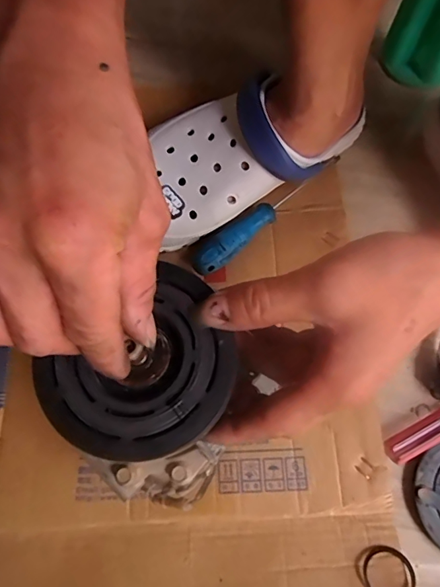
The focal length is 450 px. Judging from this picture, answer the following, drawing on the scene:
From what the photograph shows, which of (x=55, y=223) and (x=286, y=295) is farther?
(x=286, y=295)

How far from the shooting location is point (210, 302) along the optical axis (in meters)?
0.227

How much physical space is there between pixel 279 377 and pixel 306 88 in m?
0.226

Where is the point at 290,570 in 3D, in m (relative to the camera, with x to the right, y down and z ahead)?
(0.054, 0.213, 0.344)

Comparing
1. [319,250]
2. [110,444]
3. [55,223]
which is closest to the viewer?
[55,223]

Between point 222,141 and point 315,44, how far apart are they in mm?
113

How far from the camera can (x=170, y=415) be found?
0.723 ft

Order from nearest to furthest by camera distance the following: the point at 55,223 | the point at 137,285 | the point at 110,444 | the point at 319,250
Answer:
the point at 55,223 → the point at 137,285 → the point at 110,444 → the point at 319,250

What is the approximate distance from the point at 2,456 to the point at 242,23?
565 millimetres

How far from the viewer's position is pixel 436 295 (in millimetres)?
205

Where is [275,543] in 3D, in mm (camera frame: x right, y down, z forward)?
(44, 198, 356)

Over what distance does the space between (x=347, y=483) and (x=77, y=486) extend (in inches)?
8.73

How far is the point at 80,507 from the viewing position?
0.371 meters

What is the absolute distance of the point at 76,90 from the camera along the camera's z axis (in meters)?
0.161

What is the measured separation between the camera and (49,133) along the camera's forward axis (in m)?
0.153

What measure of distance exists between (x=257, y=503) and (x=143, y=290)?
24.9cm

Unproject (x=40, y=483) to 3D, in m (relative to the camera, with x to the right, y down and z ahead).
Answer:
(-0.150, 0.159, 0.377)

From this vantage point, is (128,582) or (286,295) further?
(128,582)

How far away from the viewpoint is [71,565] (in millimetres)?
352

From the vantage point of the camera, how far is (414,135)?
54.3cm

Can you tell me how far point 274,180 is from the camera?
414mm

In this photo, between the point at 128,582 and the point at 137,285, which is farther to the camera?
the point at 128,582

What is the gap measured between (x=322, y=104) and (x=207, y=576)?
380 mm
